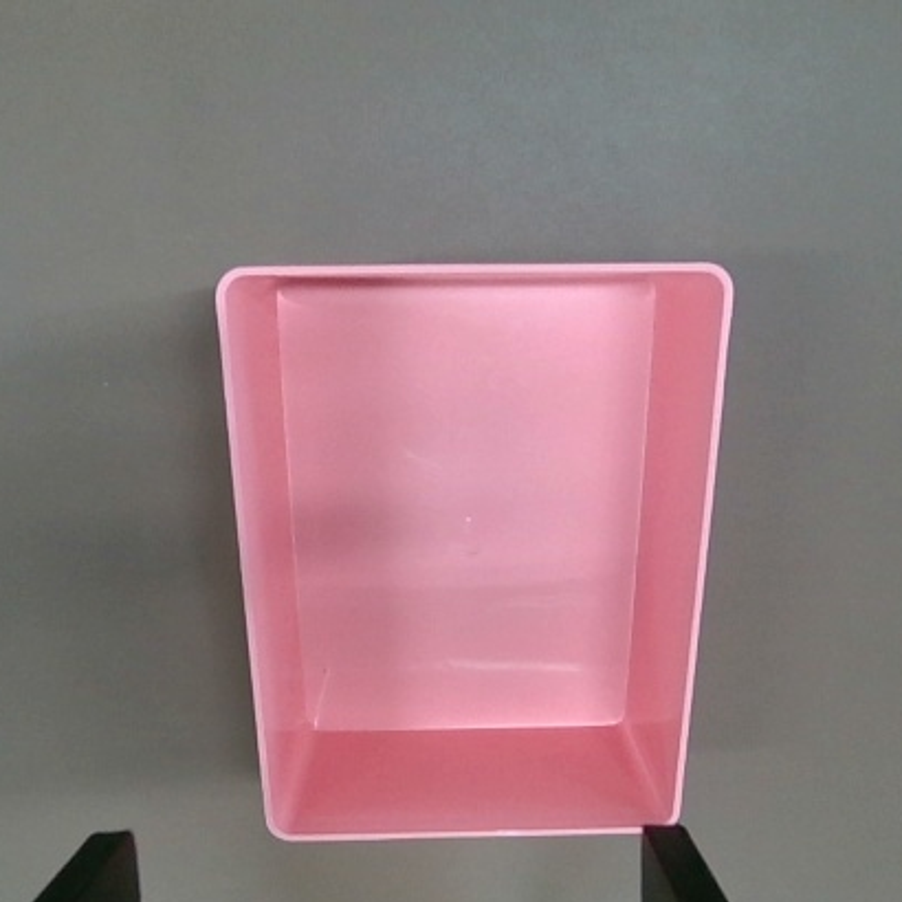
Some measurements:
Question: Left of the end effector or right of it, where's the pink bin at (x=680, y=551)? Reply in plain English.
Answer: Right, no doubt.

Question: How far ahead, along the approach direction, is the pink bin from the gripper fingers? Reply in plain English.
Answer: Roughly 30.6 cm.

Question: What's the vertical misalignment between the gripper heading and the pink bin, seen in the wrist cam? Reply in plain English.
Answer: Should be 1.4 cm up.

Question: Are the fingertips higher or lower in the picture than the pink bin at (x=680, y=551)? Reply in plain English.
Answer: In the picture, the fingertips appear lower than the pink bin at (x=680, y=551).

